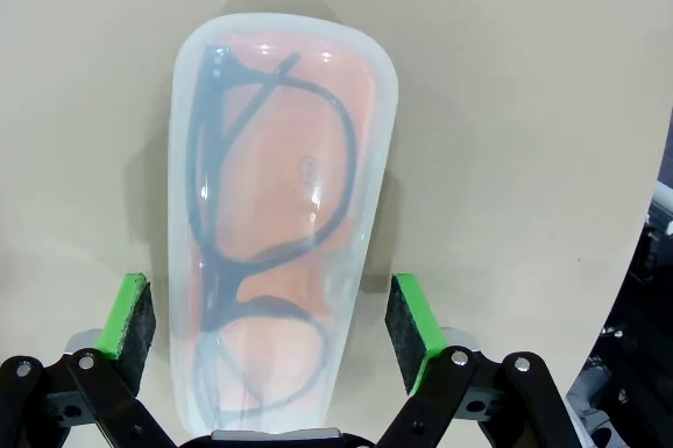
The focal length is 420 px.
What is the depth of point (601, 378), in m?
1.40
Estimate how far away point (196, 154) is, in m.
0.12
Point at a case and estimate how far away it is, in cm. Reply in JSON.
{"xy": [278, 239], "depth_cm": 12.5}
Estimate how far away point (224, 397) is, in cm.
15.3
